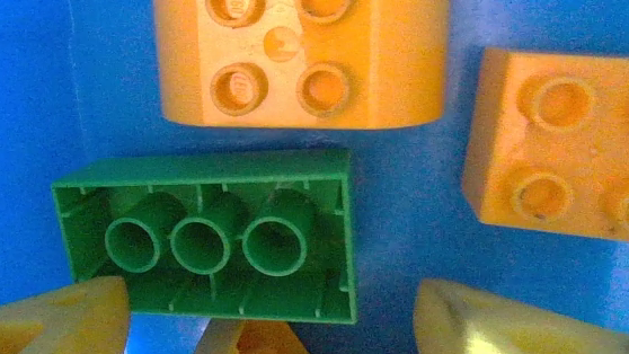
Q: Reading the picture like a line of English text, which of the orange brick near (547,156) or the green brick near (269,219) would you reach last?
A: The orange brick.
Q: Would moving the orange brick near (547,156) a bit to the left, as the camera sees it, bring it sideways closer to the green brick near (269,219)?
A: Yes.
